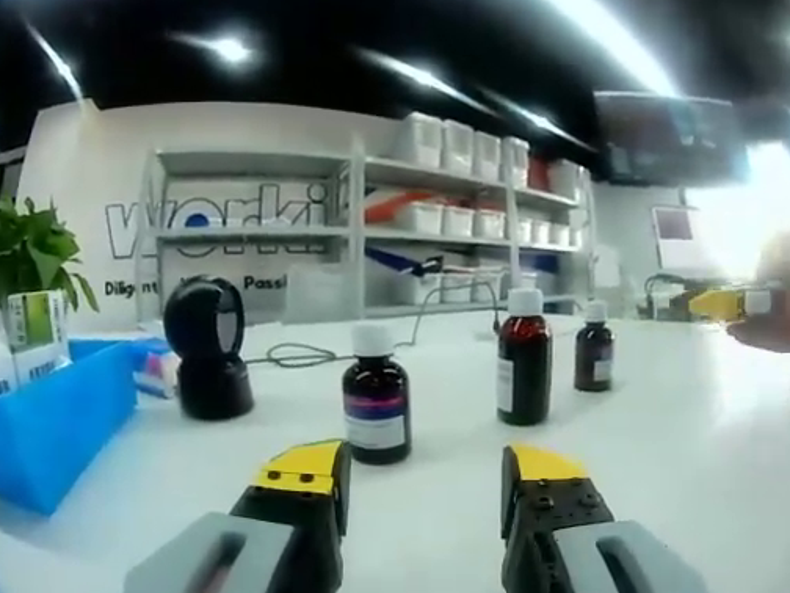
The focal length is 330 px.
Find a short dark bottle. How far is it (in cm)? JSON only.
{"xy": [596, 342], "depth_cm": 32.1}
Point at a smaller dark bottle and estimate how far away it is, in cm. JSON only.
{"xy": [376, 381], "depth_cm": 20.8}
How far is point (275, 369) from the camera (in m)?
0.453
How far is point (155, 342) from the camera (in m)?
0.315
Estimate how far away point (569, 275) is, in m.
2.327
